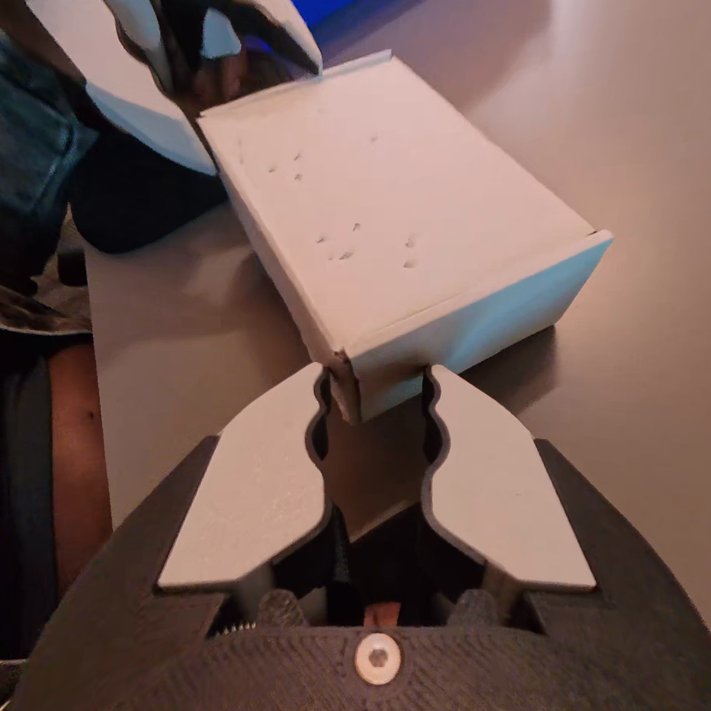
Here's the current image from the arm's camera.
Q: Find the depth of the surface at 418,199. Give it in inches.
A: 6.0 in.
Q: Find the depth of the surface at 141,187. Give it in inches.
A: 11.1 in.
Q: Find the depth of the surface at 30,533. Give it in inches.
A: 8.1 in.
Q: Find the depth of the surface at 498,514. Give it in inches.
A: 2.8 in.
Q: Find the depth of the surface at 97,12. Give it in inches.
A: 7.3 in.
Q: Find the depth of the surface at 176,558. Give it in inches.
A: 2.5 in.
